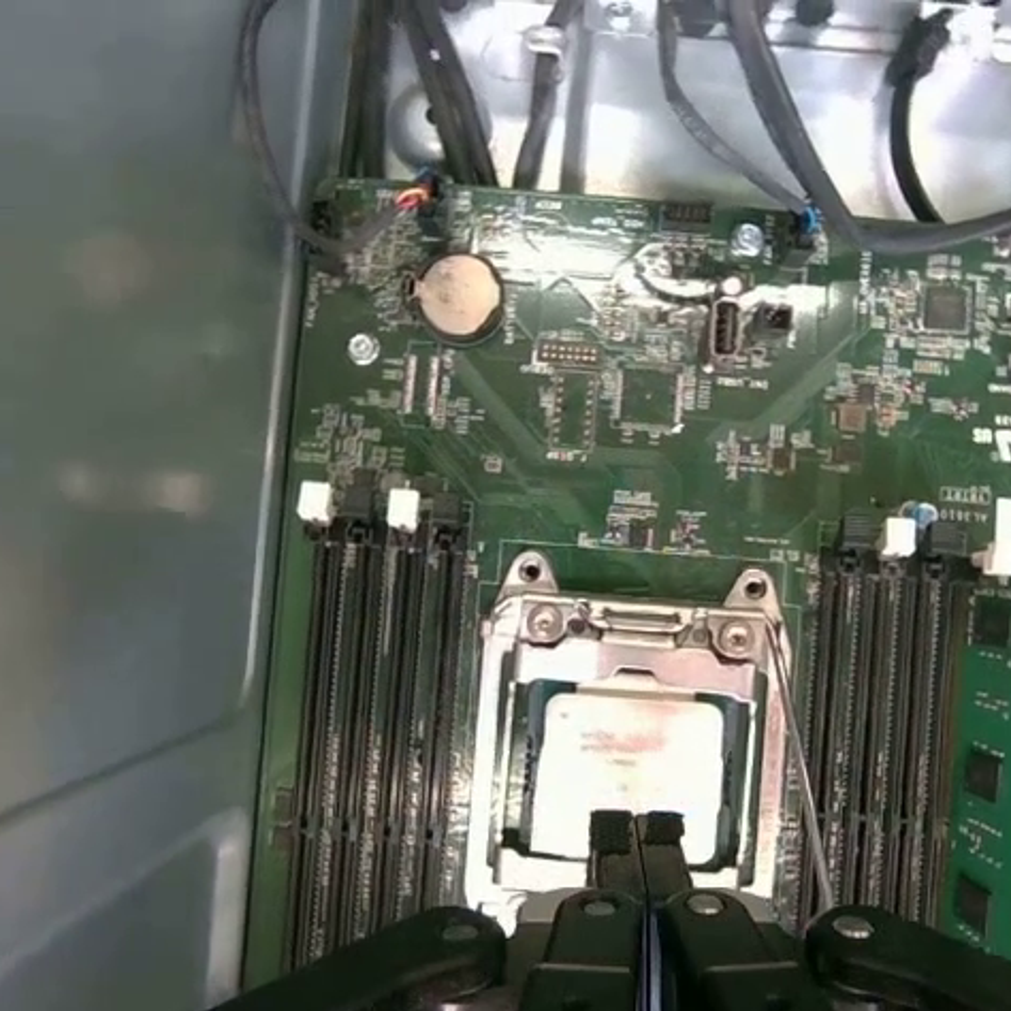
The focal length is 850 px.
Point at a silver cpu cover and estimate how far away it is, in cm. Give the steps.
Pixel: (634, 704)
Edge pixels: (477, 733), (786, 755)
Span in pixels = √((786 − 477)² + (755 − 733)²) = 310 px
Real span ≈ 7.5 cm
Distance = focal length × real span / span in pixels = 850 × 7.5 / 310 = 20.6 cm
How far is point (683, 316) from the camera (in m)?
0.21
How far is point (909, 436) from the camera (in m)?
0.21
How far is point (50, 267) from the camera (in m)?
0.12
